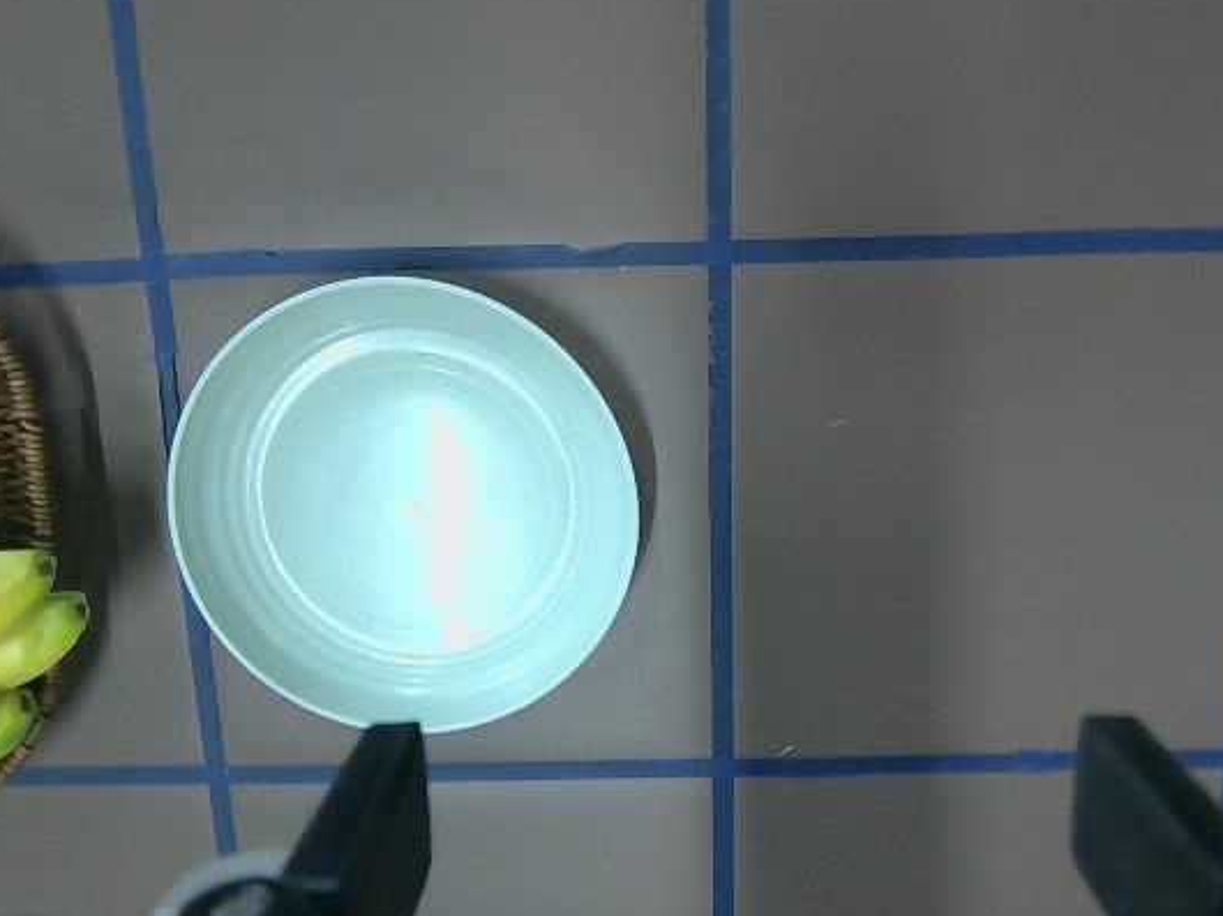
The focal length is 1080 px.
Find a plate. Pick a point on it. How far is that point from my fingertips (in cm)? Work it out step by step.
Where the fingertips would meet: at (749, 741), depth ≈ 15.9 cm
Plate: at (404, 492), depth ≈ 46.9 cm
Ahead = object depth - fingertip depth = 46.9 - 15.9 = 31.0 cm
Right of the fingertips ≈ -12.7 cm
Down from the fingertips ≈ -3.3 cm
Straight-line distance = √(ahead² + right² + down²) = √(31.0² + (-12.7)² + (-3.3)²) = 33.7 cm
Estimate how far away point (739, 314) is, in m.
0.46
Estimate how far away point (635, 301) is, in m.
0.46
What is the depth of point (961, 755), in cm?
50.0
